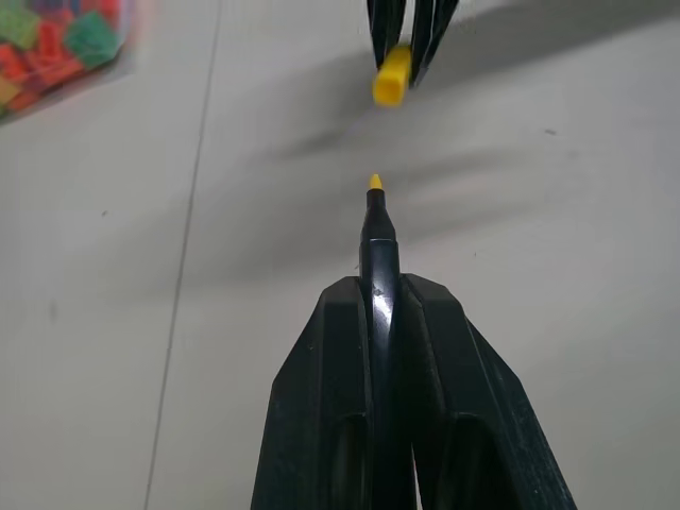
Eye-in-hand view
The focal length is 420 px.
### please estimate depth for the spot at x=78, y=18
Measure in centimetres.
Somewhere near 41.1 cm.

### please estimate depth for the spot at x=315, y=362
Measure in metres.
0.067 m, roughly.

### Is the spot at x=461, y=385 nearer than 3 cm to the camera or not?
No

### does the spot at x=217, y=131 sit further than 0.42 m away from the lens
No

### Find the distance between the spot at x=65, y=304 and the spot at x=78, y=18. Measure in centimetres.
Straight line: 31.1 cm.

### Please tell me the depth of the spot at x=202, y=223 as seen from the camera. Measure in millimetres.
The camera is 267 mm from the spot at x=202, y=223.

